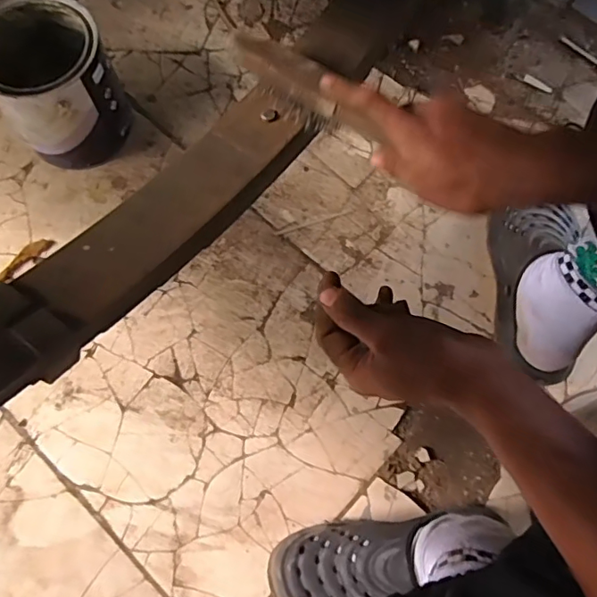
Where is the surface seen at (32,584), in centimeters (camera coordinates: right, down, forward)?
(-29.6, 31.8, 57.9)

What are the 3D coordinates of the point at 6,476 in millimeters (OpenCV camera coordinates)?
(-342, 209, 611)

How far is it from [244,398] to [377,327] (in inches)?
13.33

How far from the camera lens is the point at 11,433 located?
2.040 ft

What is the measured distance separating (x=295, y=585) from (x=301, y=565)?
0.065ft

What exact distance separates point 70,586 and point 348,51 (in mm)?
634

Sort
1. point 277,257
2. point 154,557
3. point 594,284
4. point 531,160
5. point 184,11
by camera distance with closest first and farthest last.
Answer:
1. point 531,160
2. point 594,284
3. point 154,557
4. point 277,257
5. point 184,11

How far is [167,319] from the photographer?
67.1 centimetres

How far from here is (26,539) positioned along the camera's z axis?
591 mm

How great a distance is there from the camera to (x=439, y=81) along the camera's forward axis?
2.580 ft

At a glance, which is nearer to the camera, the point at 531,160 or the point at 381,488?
the point at 531,160

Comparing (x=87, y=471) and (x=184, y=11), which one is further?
(x=184, y=11)

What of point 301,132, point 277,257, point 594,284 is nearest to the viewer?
point 301,132

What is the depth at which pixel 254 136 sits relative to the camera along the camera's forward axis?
1.523ft

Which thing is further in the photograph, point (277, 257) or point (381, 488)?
point (277, 257)

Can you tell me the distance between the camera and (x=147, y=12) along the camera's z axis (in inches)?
31.42

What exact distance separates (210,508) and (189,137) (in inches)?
19.47

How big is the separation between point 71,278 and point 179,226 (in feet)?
0.30

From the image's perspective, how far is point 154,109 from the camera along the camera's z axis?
0.75 metres

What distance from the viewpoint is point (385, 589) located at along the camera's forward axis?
520 mm

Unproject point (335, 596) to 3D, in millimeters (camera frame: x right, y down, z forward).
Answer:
(37, 305, 535)

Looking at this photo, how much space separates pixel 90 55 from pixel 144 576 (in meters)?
0.59

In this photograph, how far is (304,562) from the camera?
0.55 m
